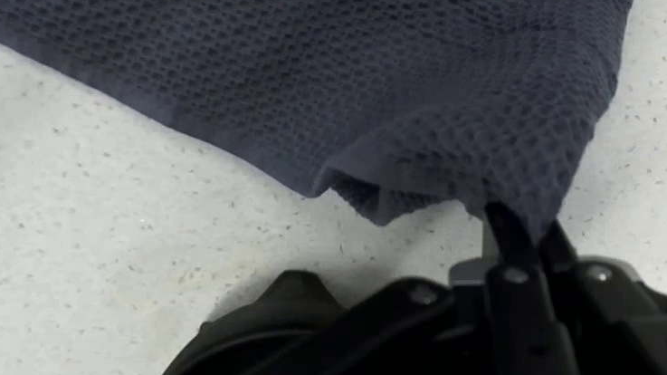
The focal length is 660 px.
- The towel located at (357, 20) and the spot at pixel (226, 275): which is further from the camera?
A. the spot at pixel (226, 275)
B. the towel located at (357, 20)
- A.
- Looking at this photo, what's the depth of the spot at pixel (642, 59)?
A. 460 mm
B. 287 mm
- B.
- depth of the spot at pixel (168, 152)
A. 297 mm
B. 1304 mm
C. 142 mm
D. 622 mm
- A.
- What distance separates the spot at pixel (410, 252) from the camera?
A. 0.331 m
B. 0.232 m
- A.
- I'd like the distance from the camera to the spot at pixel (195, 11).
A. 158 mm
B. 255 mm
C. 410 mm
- B.
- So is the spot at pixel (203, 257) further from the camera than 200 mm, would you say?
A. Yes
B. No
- A.
